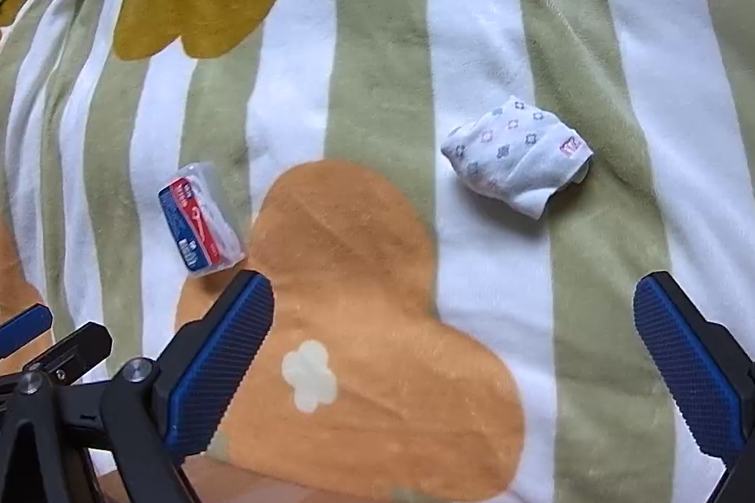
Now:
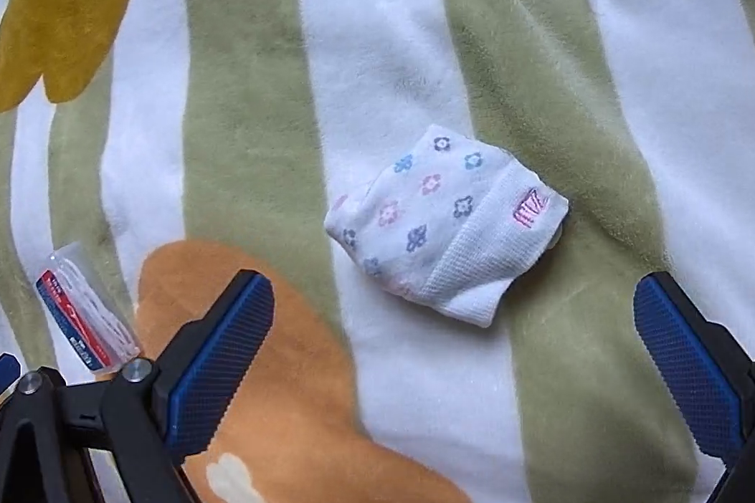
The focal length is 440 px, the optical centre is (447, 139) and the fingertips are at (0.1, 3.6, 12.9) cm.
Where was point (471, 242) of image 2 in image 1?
[534, 159]
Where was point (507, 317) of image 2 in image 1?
[549, 220]
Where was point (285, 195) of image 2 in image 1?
[406, 134]
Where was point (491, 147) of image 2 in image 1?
[548, 113]
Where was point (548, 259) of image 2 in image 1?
[578, 187]
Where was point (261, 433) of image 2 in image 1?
[346, 319]
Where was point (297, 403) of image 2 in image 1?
[383, 292]
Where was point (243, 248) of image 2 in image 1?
[370, 168]
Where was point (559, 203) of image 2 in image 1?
[587, 148]
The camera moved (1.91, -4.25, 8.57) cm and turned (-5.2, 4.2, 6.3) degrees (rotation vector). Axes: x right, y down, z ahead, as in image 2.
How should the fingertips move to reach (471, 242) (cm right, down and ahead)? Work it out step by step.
Match in image 1: (534, 159)
Lens distortion: small
Without the rotation = (534, 159) rotated by (5.2, -4.2, -6.3) degrees = (500, 111)
Shift in y = 111 − 242 = -131 px
Pixels from centre = 111 − 139 = -28 px
Depth = (focal length × move down − pixels from centre × move ahead) ÷ shift = (440 × (-4.25) − (-28) × 8.57) ÷ (-131) = (-1870 − (-239.96)) ÷ (-131) = -1630.04 ÷ (-131) = 12.4 cm
Right of the camera = (x − centre x) × depth ÷ focal length = (471 − 447) × 12.4 ÷ 440 = 0.7 cm
Down from the camera = (y − centre y) × depth ÷ focal length = (242 − 139) × 12.4 ÷ 440 = 2.9 cm
Offset = (right, down, depth) − fingertips = (0.7, 2.9, 12.4) − (0.1, 3.6, 12.9) = (0.6, -0.7, -0.5) cm
Would closing now pinch that exact spot? yes
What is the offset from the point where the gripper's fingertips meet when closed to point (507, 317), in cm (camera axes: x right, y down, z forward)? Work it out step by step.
Match in image 1: (549, 220)
Lens distortion: small
Without the rotation = (549, 220) rotated by (5.2, -4.2, -6.3) degrees = (520, 169)
Shift in y = 169 − 317 = -148 px
Pixels from centre = 169 − 139 = 30 px
Depth = (focal length × move down − pixels from centre × move ahead) ÷ shift = (440 × (-4.25) − 30 × 8.57) ÷ (-148) = (-1870 − 257.1) ÷ (-148) = -2127.1 ÷ (-148) = 14.4 cm
Right of the camera ≈ 2.1 cm
Down from the camera ≈ 6.2 cm
Offset = (right, down, depth) − fingertips = (2.1, 6.2, 14.4) − (0.1, 3.6, 12.9) = (2.0, 2.6, 1.5) cm
Would closing now pinch that exact spot? no
